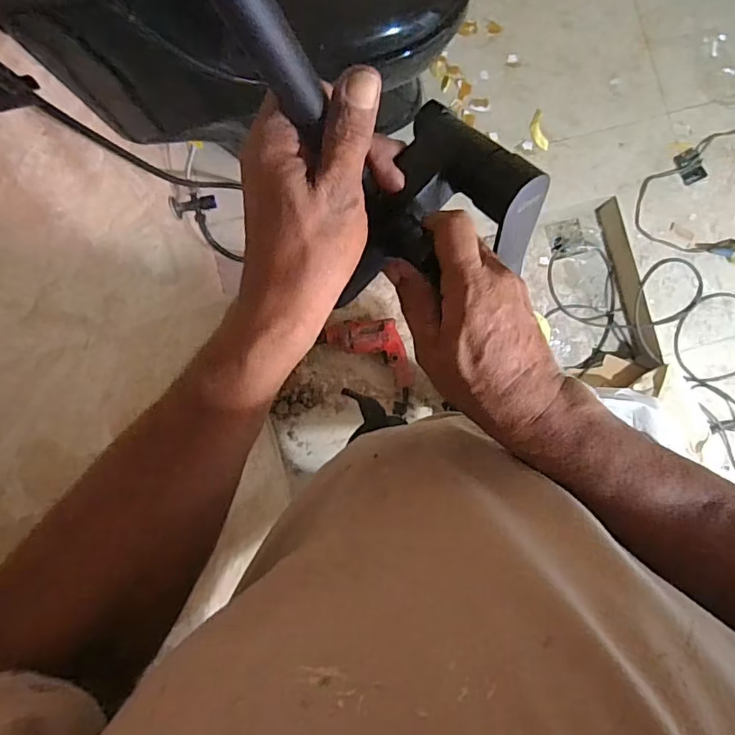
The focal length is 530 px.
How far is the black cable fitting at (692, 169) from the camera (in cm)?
134.1
